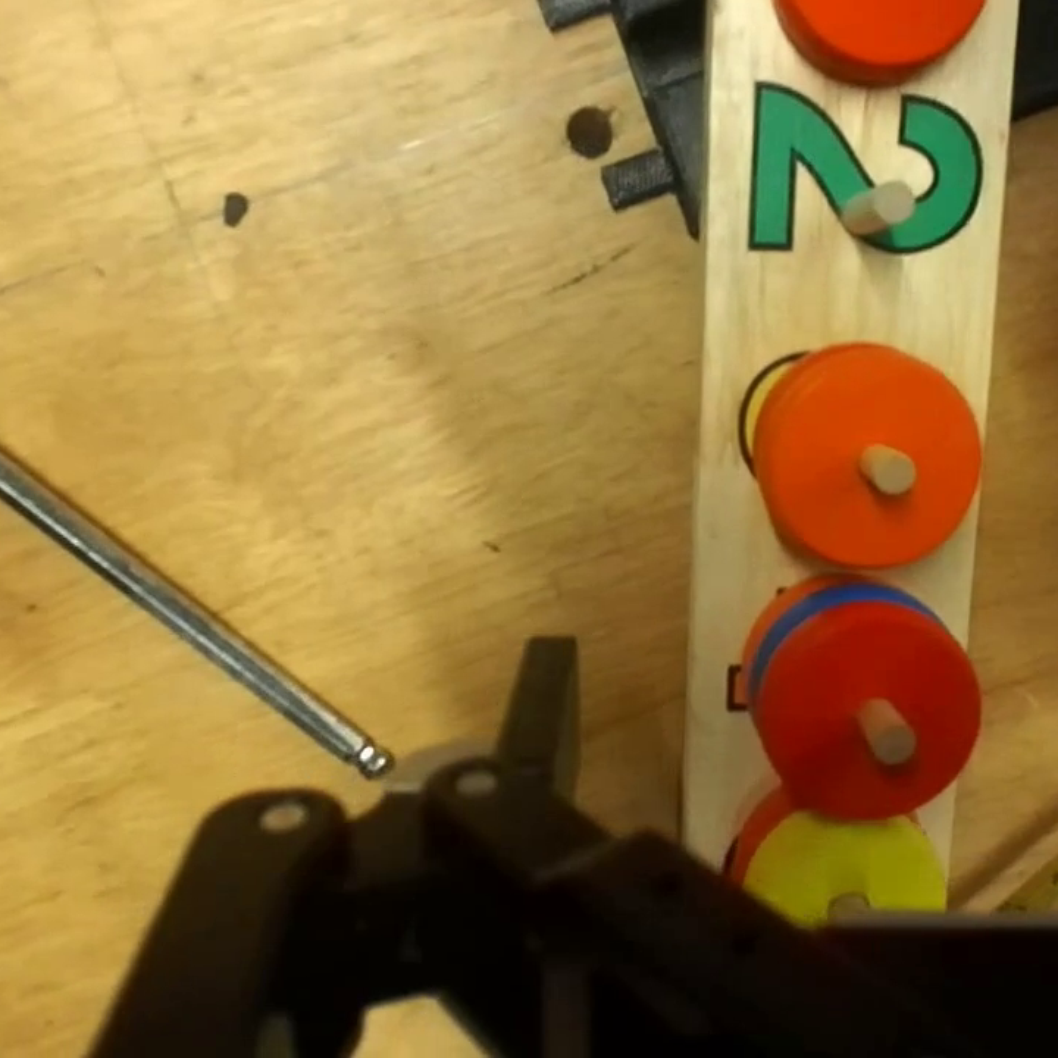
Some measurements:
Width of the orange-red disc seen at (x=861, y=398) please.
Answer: 1.5 inches
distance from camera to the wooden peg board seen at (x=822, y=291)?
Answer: 7.5 inches
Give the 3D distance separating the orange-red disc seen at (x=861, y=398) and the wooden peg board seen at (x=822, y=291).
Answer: 1.1 inches
